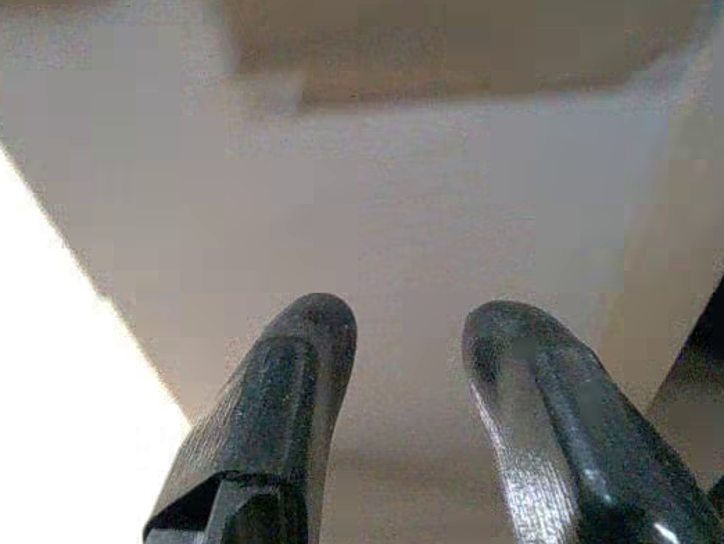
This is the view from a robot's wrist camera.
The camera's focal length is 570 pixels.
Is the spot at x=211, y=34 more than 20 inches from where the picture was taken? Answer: no
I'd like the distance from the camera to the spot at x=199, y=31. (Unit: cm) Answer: The depth is 37.0 centimetres.
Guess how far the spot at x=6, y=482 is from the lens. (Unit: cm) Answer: About 88.0 centimetres.
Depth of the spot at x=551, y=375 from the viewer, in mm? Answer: Estimated at 71 millimetres.
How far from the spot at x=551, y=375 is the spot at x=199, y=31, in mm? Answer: roughly 370 millimetres
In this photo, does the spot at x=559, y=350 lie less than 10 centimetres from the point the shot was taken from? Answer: yes
